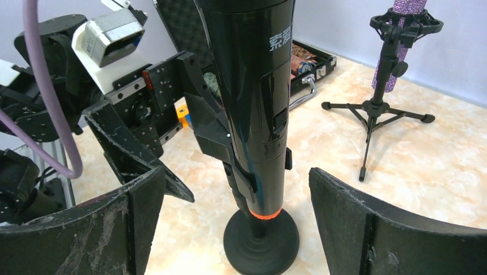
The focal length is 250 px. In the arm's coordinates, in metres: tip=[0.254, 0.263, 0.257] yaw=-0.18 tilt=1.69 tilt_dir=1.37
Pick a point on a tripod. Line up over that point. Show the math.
Tripod: pixel (396, 35)
Where the gripper would land: below the image
Offset right in the image ≈ 0.203 m
Offset up in the image ≈ 0.233 m
Image right, in the arm's axes = (cos(yaw), sin(yaw)) = (cos(-0.18), sin(-0.18)) = (0.984, -0.179)
Image up, in the arm's axes = (-sin(yaw), cos(yaw)) = (0.179, 0.984)
Move = offset right × image right + offset up × image up = 0.203 × (0.984, -0.179) + 0.233 × (0.179, 0.984) = (0.241, 0.193) m
Target = tip + move = (0.254, 0.263) + (0.241, 0.193) = (0.495, 0.456) m
Length of the move = √(0.241² + 0.193²) = 0.309 m
Lined up to begin with (within 0.02 m)? 0.309 ≥ 0.02, so no
